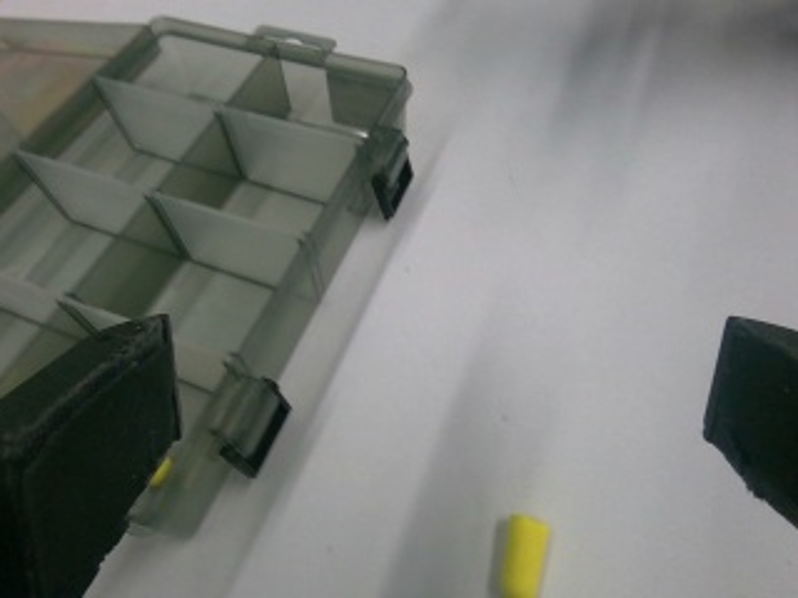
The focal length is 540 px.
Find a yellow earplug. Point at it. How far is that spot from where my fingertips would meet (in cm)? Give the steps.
Where the fingertips would meet: at (440, 335), depth: about 11.4 cm
Yellow earplug: at (527, 529), depth: about 16.5 cm
Ahead = object depth - fingertip depth = 16.5 - 11.4 = 5.1 cm
Right of the fingertips: about 3.1 cm
Down from the fingertips: about 6.3 cm
Total distance = sqrt(ahead^2 + right^2 + down^2) = sqrt(5.1^2 + 3.1^2 + 6.3^2) = 8.7 cm
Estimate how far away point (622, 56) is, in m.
0.296
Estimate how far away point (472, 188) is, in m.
0.250
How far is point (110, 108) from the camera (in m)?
0.243
